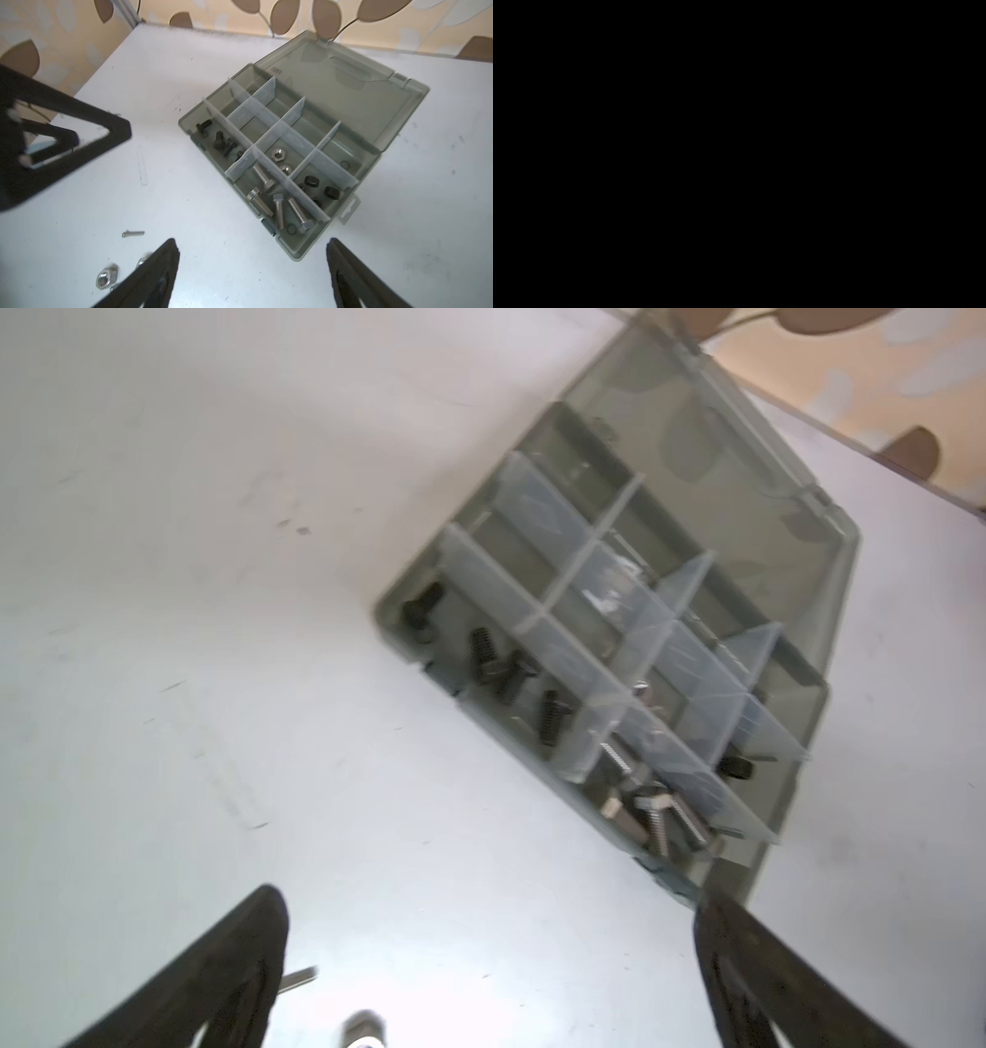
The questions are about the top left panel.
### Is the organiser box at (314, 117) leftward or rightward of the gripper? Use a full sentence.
With the gripper as reference, the organiser box at (314, 117) sits to the right.

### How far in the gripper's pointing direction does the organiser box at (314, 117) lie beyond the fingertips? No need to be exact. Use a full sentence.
Depth-wise, along the approach, the organiser box at (314, 117) lies in front of the fingers by 0.26 metres.

